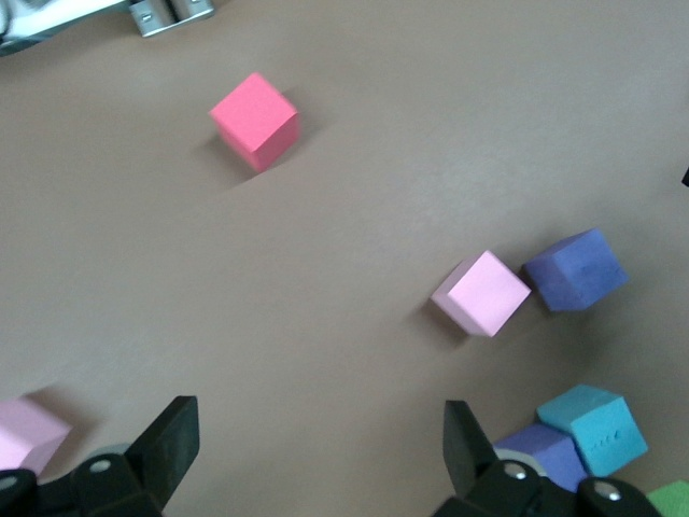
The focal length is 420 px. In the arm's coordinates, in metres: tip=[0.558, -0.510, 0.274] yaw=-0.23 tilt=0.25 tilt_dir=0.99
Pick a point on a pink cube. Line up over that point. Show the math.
Pink cube: pixel (32, 433)
Where the gripper would land: (316, 361)
Offset right in the image ≈ -0.256 m
Offset up in the image ≈ -0.053 m
Image right, in the arm's axes = (cos(yaw), sin(yaw)) = (cos(-0.23), sin(-0.23)) = (0.974, -0.228)
Image up, in the arm's axes = (-sin(yaw), cos(yaw)) = (0.228, 0.974)
Move = offset right × image right + offset up × image up = -0.256 × (0.974, -0.228) + (-0.053) × (0.228, 0.974) = (-0.261, 0.007) m
Goal = tip + move = (0.558, -0.510) + (-0.261, 0.007) = (0.297, -0.503) m
Length of the move = √((-0.261)² + 0.007²) = 0.261 m
Lined up before moving (within 0.02 m)? 0.261 ≥ 0.02, so no
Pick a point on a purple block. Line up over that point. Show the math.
Purple block: pixel (539, 441)
Where the gripper would land: (316, 361)
Offset right in the image ≈ 0.218 m
Offset up in the image ≈ -0.079 m
Image right, in the arm's axes = (cos(yaw), sin(yaw)) = (cos(-0.23), sin(-0.23)) = (0.974, -0.228)
Image up, in the arm's axes = (-sin(yaw), cos(yaw)) = (0.228, 0.974)
Move = offset right × image right + offset up × image up = 0.218 × (0.974, -0.228) + (-0.079) × (0.228, 0.974) = (0.194, -0.127) m
Goal = tip + move = (0.558, -0.510) + (0.194, -0.127) = (0.752, -0.637) m
Length of the move = √(0.194² + (-0.127)²) = 0.232 m
Lined up before moving (within 0.02 m)? 0.232 ≥ 0.02, so no
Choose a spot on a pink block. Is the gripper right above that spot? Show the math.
Pink block: pixel (256, 121)
Where the gripper would land: (316, 361)
Offset right in the image ≈ -0.056 m
Offset up in the image ≈ 0.235 m
Image right, in the arm's axes = (cos(yaw), sin(yaw)) = (cos(-0.23), sin(-0.23)) = (0.974, -0.228)
Image up, in the arm's axes = (-sin(yaw), cos(yaw)) = (0.228, 0.974)
Move = offset right × image right + offset up × image up = -0.056 × (0.974, -0.228) + 0.235 × (0.228, 0.974) = (-0.001, 0.242) m
Goal = tip + move = (0.558, -0.510) + (-0.001, 0.242) = (0.557, -0.268) m
Length of the move = √((-0.001)² + 0.242²) = 0.242 m
Lined up (within 0.02 m)? 0.242 ≥ 0.02, so no
